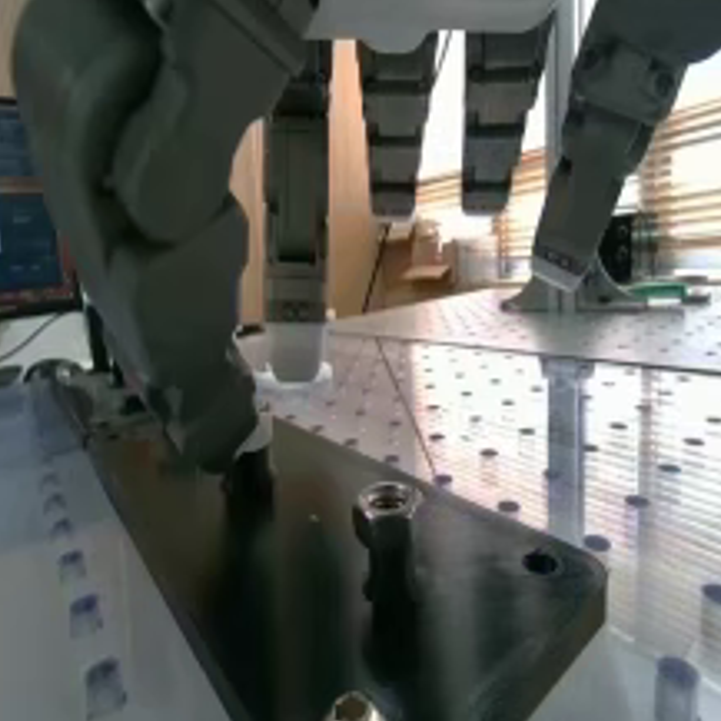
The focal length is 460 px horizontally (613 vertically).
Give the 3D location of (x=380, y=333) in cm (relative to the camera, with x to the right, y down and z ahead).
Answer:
(1.9, -1.9, 43.9)

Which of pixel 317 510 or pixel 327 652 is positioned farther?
pixel 317 510

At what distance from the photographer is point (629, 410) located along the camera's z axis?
0.189 m

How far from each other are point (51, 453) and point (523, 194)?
2957 millimetres

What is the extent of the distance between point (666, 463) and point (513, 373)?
11.7 cm

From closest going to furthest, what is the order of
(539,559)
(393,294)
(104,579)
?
(539,559), (104,579), (393,294)

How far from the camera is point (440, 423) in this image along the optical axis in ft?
0.641

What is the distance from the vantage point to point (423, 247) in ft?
10.544

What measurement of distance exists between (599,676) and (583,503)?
0.181 feet

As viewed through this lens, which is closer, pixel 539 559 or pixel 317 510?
pixel 539 559

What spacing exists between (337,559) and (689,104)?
2.618 m

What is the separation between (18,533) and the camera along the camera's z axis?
14.5 cm

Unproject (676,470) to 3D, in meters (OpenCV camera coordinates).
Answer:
(0.098, 0.026, 0.138)

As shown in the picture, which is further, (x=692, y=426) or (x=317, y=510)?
(x=692, y=426)

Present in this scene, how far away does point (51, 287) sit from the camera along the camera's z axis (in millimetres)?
898

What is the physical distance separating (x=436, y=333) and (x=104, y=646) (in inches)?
13.37

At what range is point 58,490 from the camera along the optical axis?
0.572 ft

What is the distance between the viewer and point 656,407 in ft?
0.616

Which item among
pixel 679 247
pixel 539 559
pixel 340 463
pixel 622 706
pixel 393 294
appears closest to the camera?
pixel 622 706

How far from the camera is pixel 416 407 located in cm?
22.1

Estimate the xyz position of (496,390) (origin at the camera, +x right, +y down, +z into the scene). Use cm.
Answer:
(7.0, 1.2, 23.3)

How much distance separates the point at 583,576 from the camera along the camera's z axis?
0.089 meters
